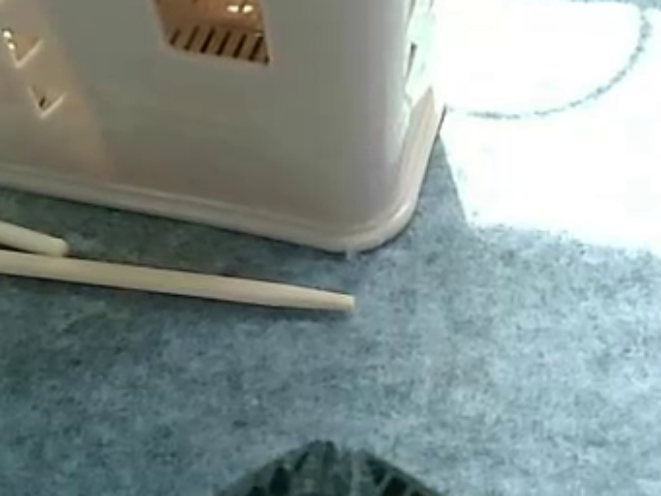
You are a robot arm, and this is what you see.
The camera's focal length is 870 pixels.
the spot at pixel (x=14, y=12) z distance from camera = 18.6 centimetres.
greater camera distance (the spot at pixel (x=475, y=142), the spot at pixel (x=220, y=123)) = The spot at pixel (x=475, y=142).
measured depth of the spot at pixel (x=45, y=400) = 20.0 centimetres.
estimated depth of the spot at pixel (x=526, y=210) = 22.6 centimetres.
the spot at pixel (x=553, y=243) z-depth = 21.9 centimetres.
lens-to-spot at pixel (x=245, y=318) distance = 21.0 centimetres.
